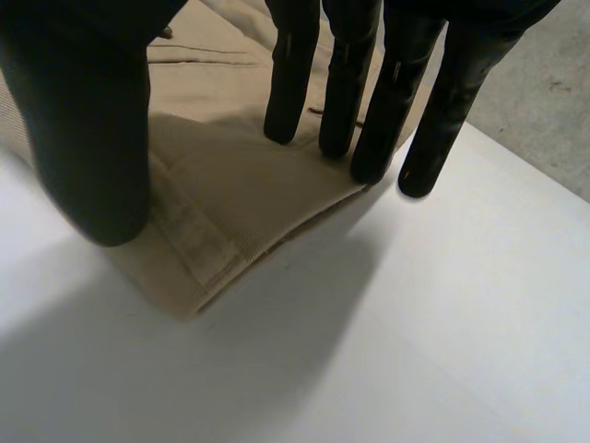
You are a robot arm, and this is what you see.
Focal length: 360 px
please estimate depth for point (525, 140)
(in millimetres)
567 mm
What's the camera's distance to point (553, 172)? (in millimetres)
566 mm
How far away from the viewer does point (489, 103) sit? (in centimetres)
57.0 cm
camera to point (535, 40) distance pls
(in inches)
20.3 in
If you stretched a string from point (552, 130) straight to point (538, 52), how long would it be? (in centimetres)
11.7 cm
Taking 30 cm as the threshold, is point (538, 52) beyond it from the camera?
Yes
